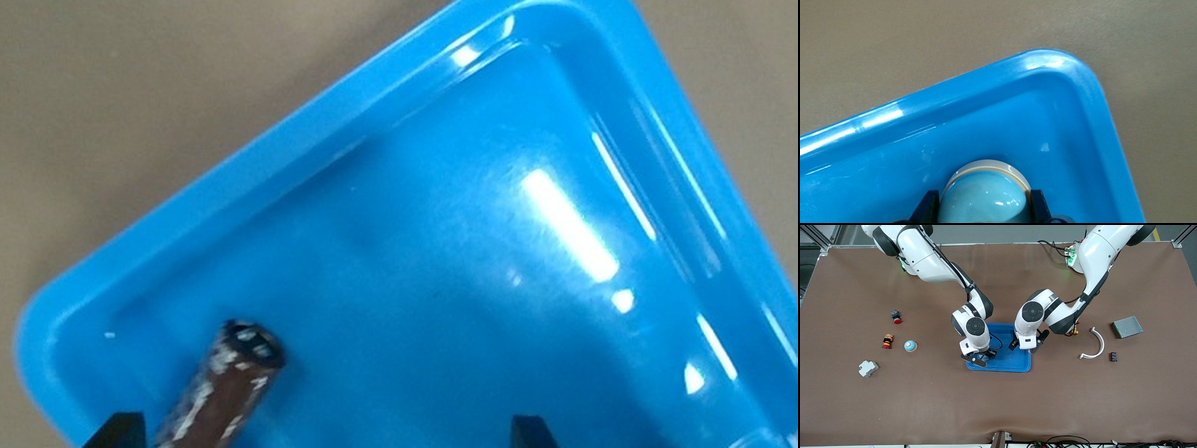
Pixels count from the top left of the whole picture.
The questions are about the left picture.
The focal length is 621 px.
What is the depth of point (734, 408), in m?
0.26
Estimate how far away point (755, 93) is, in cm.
23.5
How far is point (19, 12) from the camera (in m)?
0.24
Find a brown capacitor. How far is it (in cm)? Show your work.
Position in the image: (220, 397)
Endpoints: (191, 383), (248, 418)
Apparent size = √((248 − 191)² + (418 − 383)²) = 67 px
Actual size ≈ 2.6 cm
Distance from the camera = focal length × actual size / apparent size = 621 × 2.6 / 67 = 24.1 cm
